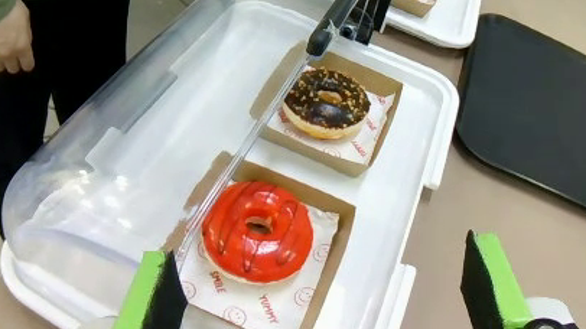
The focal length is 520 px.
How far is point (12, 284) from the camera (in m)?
0.348
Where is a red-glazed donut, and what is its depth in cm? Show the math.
Position in the image: (257, 230)
Endpoints: (211, 209), (307, 257)
Size in pixels = √((307 - 211)² + (257 - 209)²) = 107 px
Physical size ≈ 8.8 cm
Distance from the camera = focal length · physical size / size in pixels = 520 · 8.8 / 107 = 42.8 cm
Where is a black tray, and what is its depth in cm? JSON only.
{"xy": [539, 117], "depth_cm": 63.7}
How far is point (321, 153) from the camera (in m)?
0.503
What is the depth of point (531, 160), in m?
0.574
